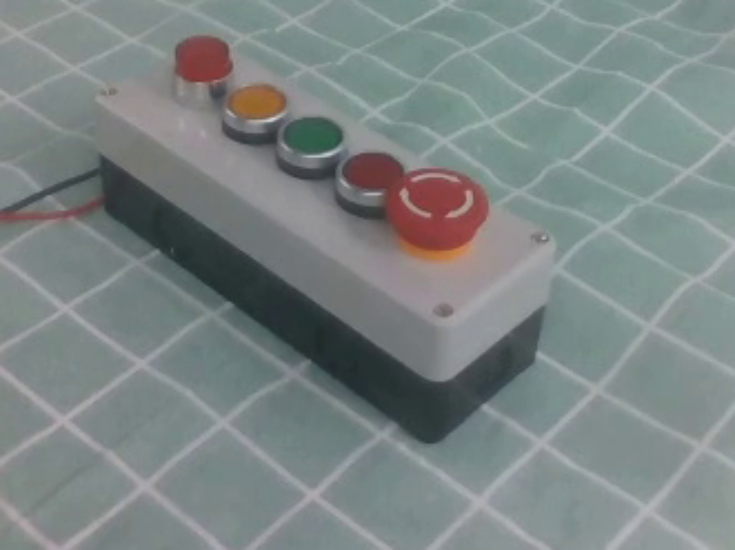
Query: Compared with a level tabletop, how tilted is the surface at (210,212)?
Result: About 89°
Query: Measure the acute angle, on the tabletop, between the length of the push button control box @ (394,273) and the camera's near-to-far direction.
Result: About 49°
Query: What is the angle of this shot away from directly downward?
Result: About 48°
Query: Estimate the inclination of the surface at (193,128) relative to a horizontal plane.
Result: About 6°
